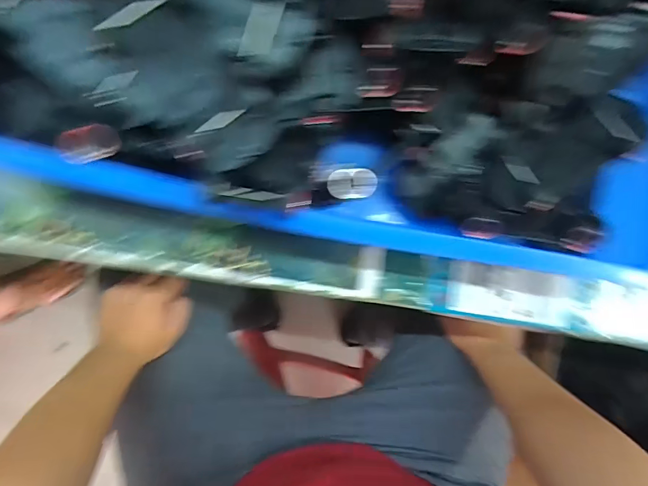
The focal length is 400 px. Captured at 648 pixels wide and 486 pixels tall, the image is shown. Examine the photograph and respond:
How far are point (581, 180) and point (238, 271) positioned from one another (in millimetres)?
287

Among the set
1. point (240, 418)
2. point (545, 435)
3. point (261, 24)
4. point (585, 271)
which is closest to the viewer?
point (261, 24)

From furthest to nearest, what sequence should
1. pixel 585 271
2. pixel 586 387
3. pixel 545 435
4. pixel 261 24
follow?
pixel 586 387, pixel 545 435, pixel 585 271, pixel 261 24

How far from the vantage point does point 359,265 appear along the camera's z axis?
354 mm

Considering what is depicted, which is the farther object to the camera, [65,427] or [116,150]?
[65,427]

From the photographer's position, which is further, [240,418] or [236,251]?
[240,418]

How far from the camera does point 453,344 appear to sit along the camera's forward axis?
529mm

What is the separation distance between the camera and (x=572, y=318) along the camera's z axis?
369 mm

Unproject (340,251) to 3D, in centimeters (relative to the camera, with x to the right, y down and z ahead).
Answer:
(1.5, 0.8, 35.4)

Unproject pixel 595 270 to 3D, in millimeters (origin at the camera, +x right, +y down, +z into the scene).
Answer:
(222, 22, 326)

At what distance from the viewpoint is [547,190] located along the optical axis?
0.320 metres

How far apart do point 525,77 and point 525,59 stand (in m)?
0.014

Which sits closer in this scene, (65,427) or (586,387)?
(65,427)

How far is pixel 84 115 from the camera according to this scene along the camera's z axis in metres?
0.265

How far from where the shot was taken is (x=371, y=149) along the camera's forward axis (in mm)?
329

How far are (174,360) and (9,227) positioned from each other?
0.769 feet

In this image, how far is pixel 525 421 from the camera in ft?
1.321

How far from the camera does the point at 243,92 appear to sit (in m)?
0.243

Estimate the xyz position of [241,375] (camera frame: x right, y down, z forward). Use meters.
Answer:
(-0.093, 0.150, 0.451)

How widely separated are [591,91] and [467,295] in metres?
0.190

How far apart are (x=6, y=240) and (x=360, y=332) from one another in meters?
0.733

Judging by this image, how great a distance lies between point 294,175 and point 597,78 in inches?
9.65

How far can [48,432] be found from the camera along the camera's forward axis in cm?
32.8
